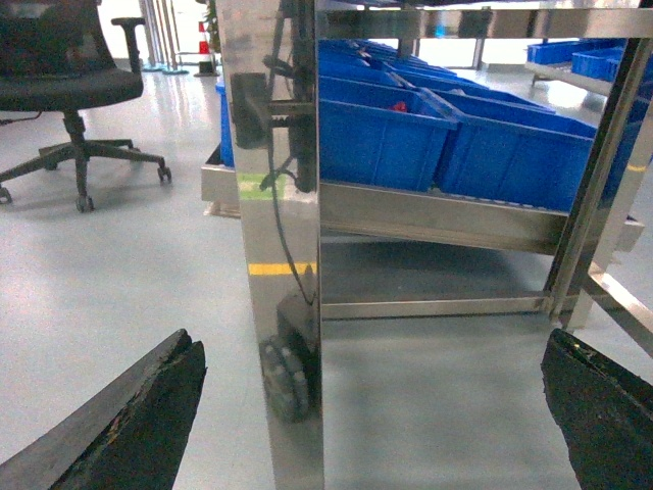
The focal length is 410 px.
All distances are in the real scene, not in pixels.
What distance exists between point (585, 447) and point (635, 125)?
81.0cm

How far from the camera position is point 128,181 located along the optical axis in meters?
1.763

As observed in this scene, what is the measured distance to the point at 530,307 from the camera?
38.82 inches

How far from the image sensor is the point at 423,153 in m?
0.854

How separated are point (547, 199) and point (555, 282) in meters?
0.191

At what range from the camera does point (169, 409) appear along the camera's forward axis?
83 mm

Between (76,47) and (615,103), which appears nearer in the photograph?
(615,103)

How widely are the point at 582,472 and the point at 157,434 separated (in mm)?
88

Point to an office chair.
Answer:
(61,83)

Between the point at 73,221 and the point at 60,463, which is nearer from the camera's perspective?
the point at 60,463

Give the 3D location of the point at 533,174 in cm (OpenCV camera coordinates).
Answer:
(44.1, -17.8, 90.1)

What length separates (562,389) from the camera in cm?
9.1

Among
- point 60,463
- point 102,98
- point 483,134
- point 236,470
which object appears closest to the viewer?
point 60,463

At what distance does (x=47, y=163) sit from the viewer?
1.619 m

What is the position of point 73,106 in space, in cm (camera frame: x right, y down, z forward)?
(-87.3, -49.9, 137.6)

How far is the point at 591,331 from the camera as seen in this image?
3.211 ft

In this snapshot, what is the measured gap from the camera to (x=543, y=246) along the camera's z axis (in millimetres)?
948
